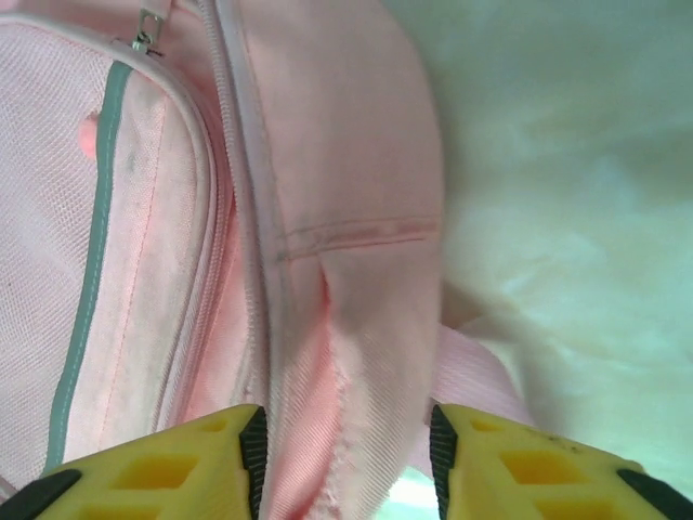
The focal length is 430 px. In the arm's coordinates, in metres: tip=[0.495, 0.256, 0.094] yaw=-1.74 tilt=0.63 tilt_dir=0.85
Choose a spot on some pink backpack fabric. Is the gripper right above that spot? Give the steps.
Pink backpack fabric: at (222, 186)
Where the gripper would land: (392, 389)
Gap right in the picture ~ -0.064 m
Gap up in the picture ~ 0.054 m
Picture right, in the arm's axes = (cos(yaw), sin(yaw)) = (cos(-1.74), sin(-1.74)) = (-0.168, -0.986)
Picture up, in the arm's axes = (-sin(yaw), cos(yaw)) = (0.986, -0.168)
Move = gap right * picture right + gap up * picture up = -0.064 * (-0.168, -0.986) + 0.054 * (0.986, -0.168) = (0.064, 0.054) m
Goal = tip + move = (0.495, 0.256) + (0.064, 0.054) = (0.559, 0.310) m
Length of the move = sqrt(0.064**2 + 0.054**2) = 0.084 m
Lined up (within 0.02 m)? 0.084 >= 0.02, so no
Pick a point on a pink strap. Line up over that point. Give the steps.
Pink strap: at (466, 362)
Where the gripper would land: (392, 389)
Gap right in the picture ~ 0.009 m
Gap up in the picture ~ -0.001 m
Picture right, in the arm's axes = (cos(yaw), sin(yaw)) = (cos(-1.74), sin(-1.74)) = (-0.168, -0.986)
Picture up, in the arm's axes = (-sin(yaw), cos(yaw)) = (0.986, -0.168)
Move = gap right * picture right + gap up * picture up = 0.009 * (-0.168, -0.986) + (-0.001) * (0.986, -0.168) = (-0.002, -0.009) m
Goal = tip + move = (0.495, 0.256) + (-0.002, -0.009) = (0.493, 0.247) m
Length of the move = sqrt((-0.002)**2 + (-0.009)**2) = 0.009 m
Already lined up (within 0.02 m)? 0.009 < 0.02, so yes
